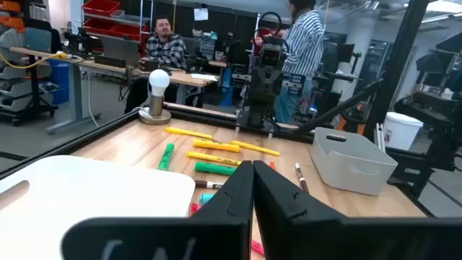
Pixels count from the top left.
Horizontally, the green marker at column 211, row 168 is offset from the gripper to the left.
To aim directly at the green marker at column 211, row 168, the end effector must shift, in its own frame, down.
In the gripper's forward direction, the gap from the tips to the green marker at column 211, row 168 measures 336 mm.
